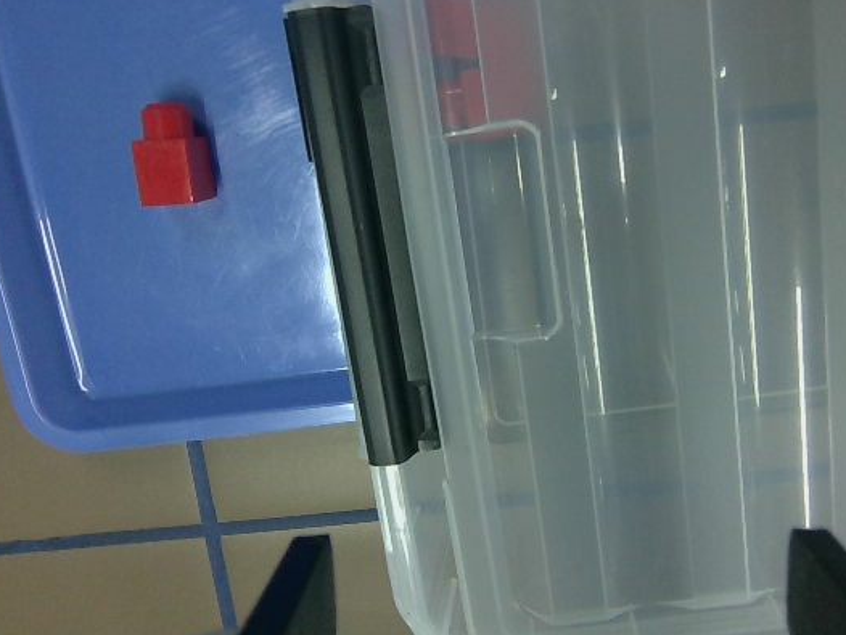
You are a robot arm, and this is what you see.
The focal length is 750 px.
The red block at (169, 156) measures 0.039 m across.
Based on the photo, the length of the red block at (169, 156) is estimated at 0.056 m.
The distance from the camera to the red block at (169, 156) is 0.411 m.
